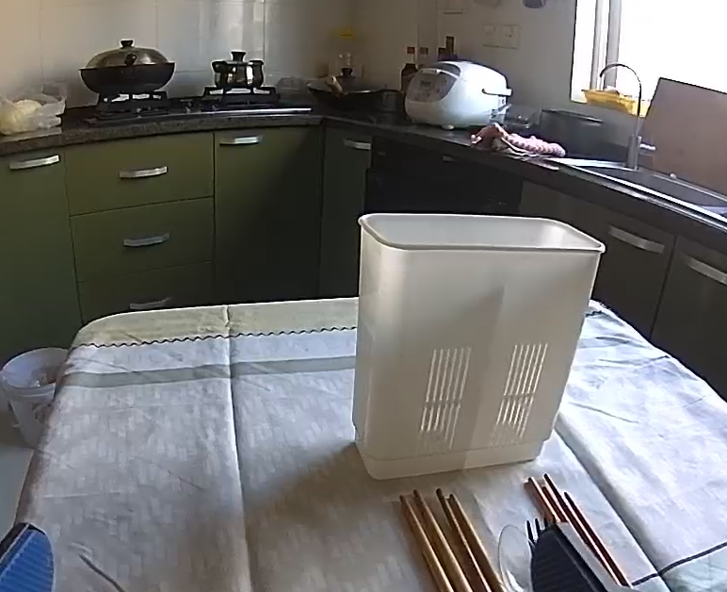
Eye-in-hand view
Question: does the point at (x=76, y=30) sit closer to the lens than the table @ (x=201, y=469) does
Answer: No

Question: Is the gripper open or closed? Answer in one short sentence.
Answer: The gripper is open.

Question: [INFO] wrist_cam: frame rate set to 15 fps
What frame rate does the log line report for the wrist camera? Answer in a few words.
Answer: 15 fps

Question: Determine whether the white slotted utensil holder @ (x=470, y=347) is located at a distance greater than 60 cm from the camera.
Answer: No

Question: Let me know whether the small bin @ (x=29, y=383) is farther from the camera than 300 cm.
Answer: No

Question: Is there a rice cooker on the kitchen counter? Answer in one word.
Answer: Yes

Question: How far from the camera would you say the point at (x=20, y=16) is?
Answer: 168 cm

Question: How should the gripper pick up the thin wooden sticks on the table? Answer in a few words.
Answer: Gently, around the middle

